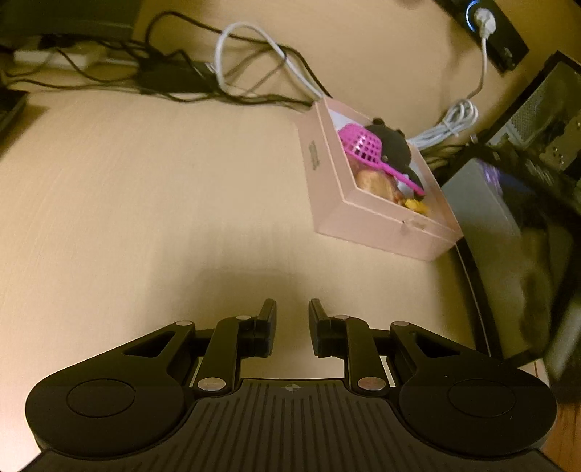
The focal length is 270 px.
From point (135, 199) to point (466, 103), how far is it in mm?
498

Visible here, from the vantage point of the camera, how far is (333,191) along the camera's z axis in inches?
10.29

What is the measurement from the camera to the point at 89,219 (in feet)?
0.560

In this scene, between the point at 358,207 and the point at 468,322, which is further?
the point at 468,322

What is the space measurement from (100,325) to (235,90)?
1.222 ft

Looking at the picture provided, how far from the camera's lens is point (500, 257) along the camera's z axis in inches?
12.37

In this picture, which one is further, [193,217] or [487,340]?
[487,340]

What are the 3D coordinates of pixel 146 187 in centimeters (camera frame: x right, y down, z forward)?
(-12.5, -4.7, 21.2)

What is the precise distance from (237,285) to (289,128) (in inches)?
10.57

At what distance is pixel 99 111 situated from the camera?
230 mm

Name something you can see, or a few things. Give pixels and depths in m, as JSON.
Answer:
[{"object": "pink box", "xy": [378, 211], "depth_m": 0.257}, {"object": "tabletop", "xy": [145, 203], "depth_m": 0.204}]

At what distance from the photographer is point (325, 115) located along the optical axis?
1.050 feet

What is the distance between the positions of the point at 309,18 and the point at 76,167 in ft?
1.150

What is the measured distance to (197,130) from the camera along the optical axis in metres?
0.285

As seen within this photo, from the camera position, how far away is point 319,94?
0.384 m

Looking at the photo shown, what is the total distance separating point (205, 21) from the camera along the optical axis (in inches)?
11.17

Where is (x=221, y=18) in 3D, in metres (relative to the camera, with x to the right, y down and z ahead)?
(-0.098, -0.317, 0.282)

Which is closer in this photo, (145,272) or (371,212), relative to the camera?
(145,272)
